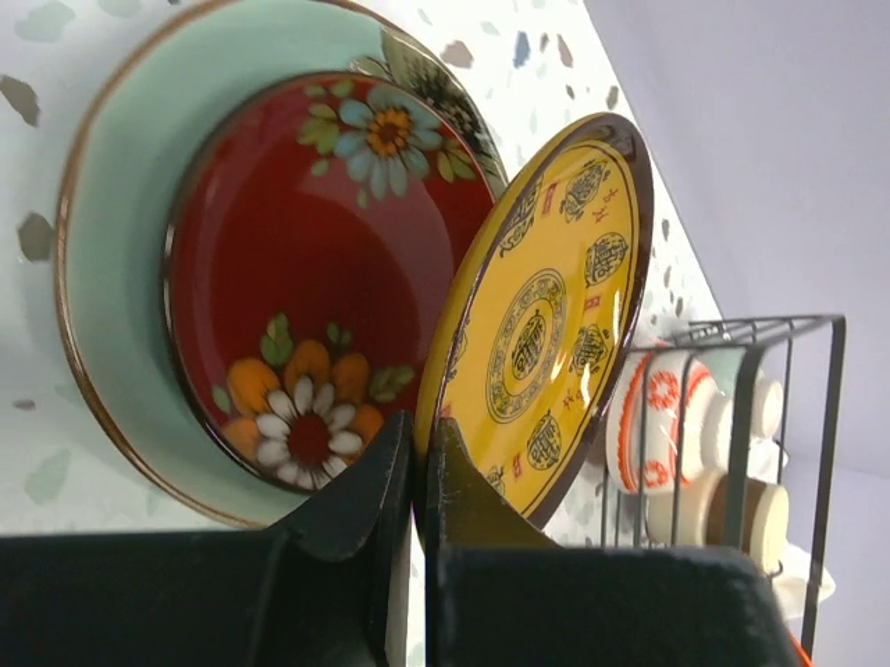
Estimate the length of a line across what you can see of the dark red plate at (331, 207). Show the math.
True size ≈ 14.2 cm
Opposite edges: (234, 456), (381, 81)
Size in pixels = sqrt((381 - 234)^2 + (456 - 81)^2) = 403 px
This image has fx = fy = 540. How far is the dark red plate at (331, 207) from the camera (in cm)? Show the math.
Depth = focal length * true size / size in pixels = 540 * 14.2 / 403 = 19.0 cm
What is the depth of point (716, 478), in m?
0.401
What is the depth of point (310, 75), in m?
0.179
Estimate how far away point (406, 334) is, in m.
0.232
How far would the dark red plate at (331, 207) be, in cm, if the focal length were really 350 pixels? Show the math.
Depth = focal length * true size / size in pixels = 350 * 14.2 / 403 = 12.3 cm
